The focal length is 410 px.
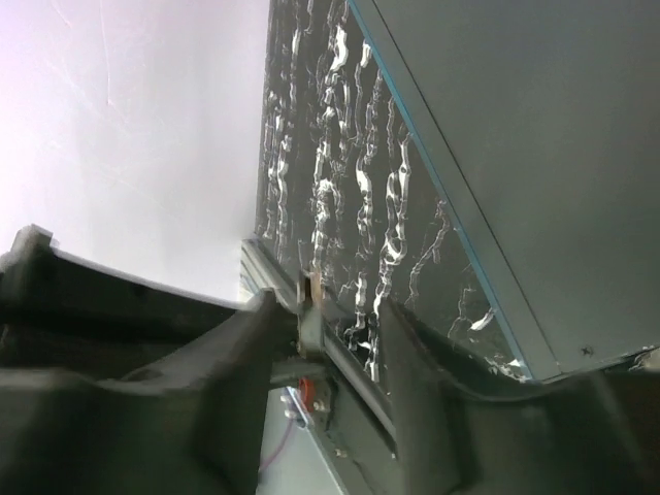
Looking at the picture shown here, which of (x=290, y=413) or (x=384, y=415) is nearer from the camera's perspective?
(x=384, y=415)

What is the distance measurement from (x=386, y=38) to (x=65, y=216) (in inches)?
22.89

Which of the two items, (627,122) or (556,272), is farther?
(556,272)

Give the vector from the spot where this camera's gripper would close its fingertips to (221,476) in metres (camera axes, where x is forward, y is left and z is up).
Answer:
(-0.066, 0.022, -0.027)

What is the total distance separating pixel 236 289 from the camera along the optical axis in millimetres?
809

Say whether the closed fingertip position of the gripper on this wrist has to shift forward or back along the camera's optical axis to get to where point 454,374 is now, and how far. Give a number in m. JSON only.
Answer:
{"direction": "back", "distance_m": 0.073}

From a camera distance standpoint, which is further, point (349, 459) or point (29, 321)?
point (349, 459)

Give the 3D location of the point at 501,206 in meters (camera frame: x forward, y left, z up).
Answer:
(0.190, -0.079, 0.021)

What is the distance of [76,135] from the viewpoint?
58.3 cm

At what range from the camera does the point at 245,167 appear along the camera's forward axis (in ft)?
2.328

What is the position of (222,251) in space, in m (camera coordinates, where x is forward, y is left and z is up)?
(0.760, 0.210, 0.002)

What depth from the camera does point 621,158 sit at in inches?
5.62

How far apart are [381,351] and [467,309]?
12.1 cm

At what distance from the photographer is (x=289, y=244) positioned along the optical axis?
0.563m

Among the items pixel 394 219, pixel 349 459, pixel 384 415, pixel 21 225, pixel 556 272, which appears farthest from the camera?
pixel 21 225

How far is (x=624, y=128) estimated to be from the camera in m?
0.141

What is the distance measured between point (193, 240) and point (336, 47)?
1.479 ft

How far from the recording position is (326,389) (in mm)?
471

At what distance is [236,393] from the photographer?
9.3 centimetres

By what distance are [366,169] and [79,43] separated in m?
0.461

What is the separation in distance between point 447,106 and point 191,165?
0.546 m

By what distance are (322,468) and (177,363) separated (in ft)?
1.606

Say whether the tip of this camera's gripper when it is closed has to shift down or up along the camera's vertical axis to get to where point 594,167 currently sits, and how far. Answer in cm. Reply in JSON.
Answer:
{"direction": "up", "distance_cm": 5.1}

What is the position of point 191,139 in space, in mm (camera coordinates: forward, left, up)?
(653, 232, 182)

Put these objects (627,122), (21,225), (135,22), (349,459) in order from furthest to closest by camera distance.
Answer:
(21,225) > (135,22) > (349,459) > (627,122)

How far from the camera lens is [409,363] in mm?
112

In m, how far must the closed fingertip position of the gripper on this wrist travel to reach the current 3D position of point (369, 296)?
0.237
